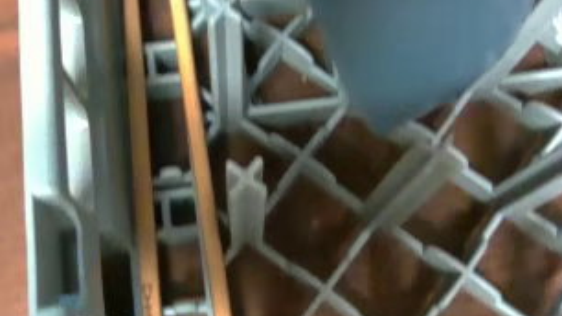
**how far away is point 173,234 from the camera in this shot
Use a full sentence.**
Relative to the camera, point 173,234 sits at a depth of 23.3 centimeters.

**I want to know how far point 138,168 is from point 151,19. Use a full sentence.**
Between point 138,168 and point 151,19, the distance is 7.7 centimeters.

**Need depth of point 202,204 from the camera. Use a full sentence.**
From the look of it, point 202,204 is 23.4 centimeters from the camera.

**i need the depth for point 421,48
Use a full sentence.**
Point 421,48 lies at roughly 13.4 centimeters from the camera.

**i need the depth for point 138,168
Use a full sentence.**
The scene depth at point 138,168 is 23.7 centimeters.

